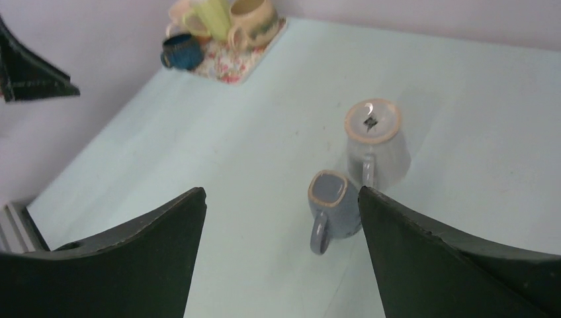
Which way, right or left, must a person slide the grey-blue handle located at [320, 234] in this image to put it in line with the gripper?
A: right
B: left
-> B: left
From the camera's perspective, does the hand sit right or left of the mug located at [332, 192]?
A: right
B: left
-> B: left
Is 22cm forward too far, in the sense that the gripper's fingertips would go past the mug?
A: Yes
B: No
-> A: Yes
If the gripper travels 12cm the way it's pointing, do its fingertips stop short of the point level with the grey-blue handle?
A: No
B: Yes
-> A: No
